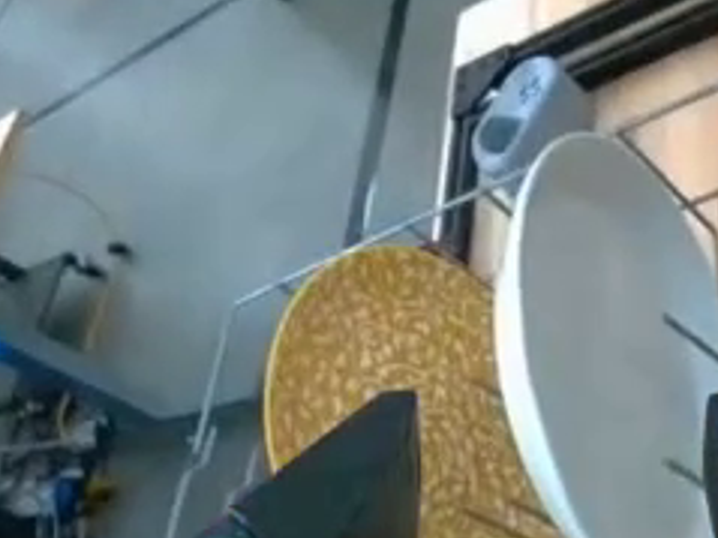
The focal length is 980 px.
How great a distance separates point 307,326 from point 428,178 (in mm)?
1851

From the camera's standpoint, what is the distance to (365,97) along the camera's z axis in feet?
8.85

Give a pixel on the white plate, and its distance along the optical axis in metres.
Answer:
(605, 404), 0.423 metres

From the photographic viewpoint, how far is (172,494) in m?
2.45

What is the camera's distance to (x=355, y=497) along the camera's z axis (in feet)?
0.25

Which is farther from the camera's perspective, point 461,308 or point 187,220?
point 187,220

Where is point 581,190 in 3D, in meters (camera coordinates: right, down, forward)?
(0.103, -0.036, 0.441)

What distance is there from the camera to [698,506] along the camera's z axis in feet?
1.50

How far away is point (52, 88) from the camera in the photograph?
443.1 centimetres

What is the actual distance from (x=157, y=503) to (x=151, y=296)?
2.343 ft

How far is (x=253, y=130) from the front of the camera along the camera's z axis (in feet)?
9.95

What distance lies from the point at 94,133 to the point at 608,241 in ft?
11.85

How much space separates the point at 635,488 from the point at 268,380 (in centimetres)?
18.0

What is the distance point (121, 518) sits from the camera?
2.55 meters

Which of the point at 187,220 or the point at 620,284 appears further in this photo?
the point at 187,220

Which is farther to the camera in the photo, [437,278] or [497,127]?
[497,127]

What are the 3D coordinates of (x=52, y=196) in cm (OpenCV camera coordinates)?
(-110.7, -26.5, 372.9)

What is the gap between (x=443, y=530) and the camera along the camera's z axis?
0.52 m
